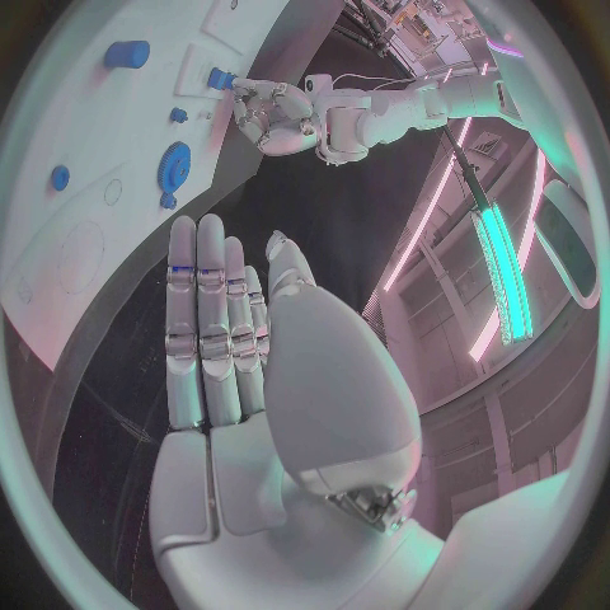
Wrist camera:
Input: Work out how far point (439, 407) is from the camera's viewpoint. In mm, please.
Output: 1179mm
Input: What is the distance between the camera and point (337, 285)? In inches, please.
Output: 45.8in
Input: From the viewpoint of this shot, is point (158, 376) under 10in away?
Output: nope
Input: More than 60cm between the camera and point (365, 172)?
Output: yep
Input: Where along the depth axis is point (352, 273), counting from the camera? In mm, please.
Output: 1141mm
